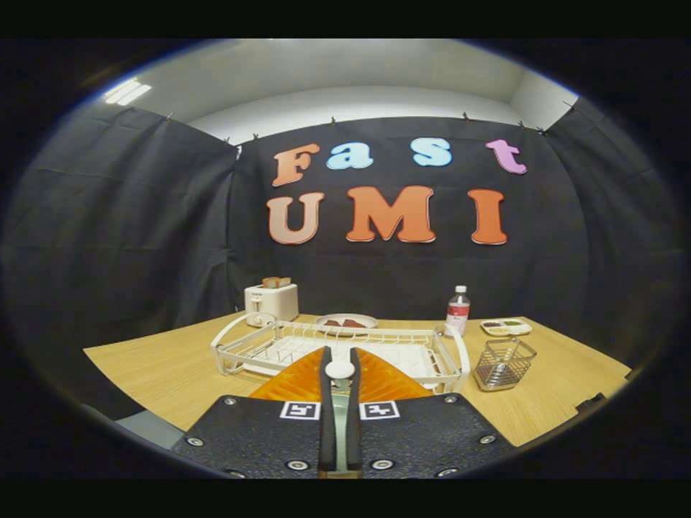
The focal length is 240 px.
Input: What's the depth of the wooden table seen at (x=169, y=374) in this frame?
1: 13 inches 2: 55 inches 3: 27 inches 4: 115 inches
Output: 1
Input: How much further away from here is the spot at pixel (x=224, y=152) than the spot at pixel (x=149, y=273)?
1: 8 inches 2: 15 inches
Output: 2
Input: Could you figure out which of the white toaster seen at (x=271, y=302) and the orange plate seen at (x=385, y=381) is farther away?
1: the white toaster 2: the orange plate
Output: 1
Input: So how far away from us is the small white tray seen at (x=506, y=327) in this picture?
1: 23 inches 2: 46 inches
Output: 1
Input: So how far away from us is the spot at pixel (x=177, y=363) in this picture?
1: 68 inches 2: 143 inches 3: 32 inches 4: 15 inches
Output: 4
